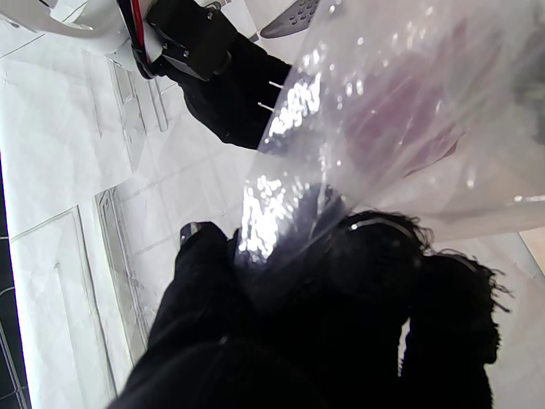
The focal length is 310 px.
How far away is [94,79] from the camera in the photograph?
2.324 feet

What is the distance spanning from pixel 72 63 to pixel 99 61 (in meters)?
0.075

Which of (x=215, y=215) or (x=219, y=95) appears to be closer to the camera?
(x=219, y=95)

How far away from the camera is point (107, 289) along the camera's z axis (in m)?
0.609

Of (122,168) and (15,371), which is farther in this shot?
(15,371)

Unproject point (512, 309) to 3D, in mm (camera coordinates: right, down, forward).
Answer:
(349, 152, 427)

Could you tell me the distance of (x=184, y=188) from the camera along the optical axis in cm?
60.3

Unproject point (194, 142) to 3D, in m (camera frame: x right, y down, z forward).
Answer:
(-0.150, -0.119, 0.614)

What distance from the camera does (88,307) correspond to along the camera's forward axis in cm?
61.4

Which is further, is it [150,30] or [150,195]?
[150,195]

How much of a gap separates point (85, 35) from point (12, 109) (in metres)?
0.739

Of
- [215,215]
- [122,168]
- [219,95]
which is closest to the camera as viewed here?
[219,95]

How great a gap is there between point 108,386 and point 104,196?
0.361m

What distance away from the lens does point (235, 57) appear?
261 mm

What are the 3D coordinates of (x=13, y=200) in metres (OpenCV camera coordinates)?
(-0.575, -0.008, 0.715)

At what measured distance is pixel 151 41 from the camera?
219 mm

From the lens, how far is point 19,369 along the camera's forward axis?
1.634 meters

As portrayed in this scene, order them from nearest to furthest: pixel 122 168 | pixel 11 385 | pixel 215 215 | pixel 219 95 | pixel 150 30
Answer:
pixel 150 30 < pixel 219 95 < pixel 215 215 < pixel 122 168 < pixel 11 385

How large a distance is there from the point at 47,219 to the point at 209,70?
25.21 inches

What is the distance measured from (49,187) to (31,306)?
250 mm

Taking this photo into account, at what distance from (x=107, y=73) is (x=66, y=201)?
0.952 ft

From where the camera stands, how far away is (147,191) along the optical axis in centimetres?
62.7

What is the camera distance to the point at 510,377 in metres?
0.411
